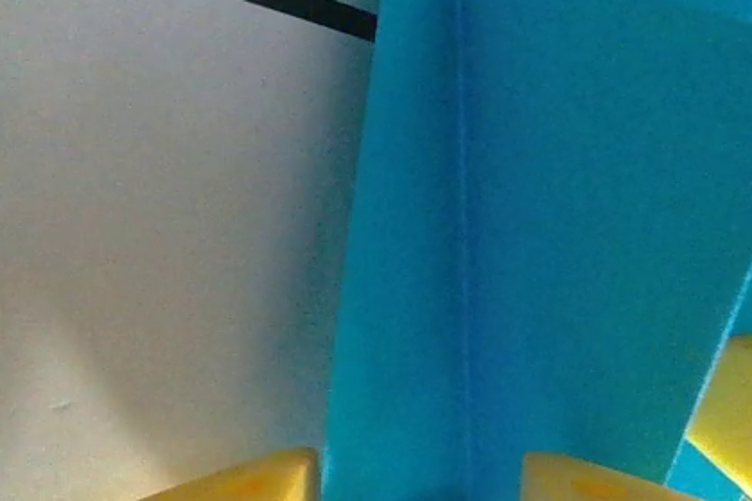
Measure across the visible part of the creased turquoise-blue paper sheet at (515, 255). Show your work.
Actual span ≈ 4.9 cm
Edges: (350, 233), (748, 287)
Span in the image = √((748 − 350)² + (287 − 233)²) = 402 px
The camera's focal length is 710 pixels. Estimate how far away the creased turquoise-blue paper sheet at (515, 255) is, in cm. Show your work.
Depth = focal length × actual span ÷ span in the image = 710 × 4.9 ÷ 402 = 8.7 cm
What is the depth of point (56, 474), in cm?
7.8
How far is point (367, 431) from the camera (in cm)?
9.5
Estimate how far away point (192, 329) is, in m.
0.089
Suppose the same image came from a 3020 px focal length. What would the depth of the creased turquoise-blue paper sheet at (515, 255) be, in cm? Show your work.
Depth = focal length × actual span ÷ span in the image = 3020 × 4.9 ÷ 402 = 36.8 cm
